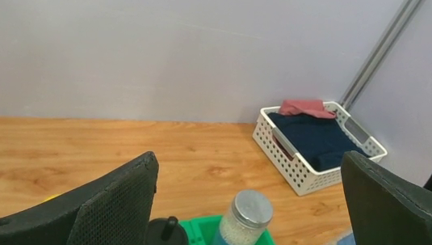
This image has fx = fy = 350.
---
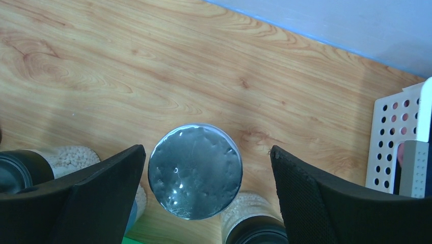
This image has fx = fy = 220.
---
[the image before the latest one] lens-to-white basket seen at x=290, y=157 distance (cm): 74.0
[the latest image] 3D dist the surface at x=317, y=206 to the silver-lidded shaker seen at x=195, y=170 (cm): 7.0
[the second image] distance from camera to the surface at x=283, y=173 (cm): 11.7
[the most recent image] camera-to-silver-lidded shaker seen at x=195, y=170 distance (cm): 12.8
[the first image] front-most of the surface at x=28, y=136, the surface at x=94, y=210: surface at x=94, y=210
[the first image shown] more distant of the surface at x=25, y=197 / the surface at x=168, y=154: surface at x=168, y=154
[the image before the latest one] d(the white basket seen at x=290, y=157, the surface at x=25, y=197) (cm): 48.4
